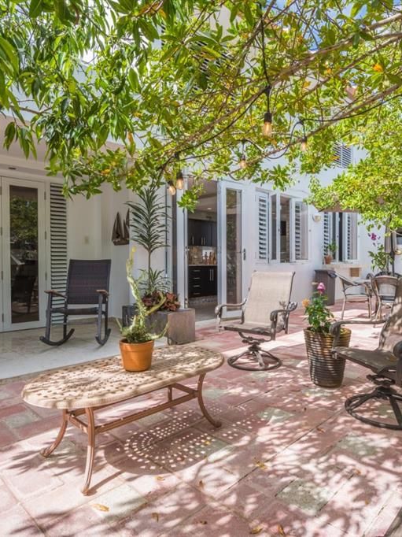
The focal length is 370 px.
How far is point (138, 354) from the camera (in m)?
2.326
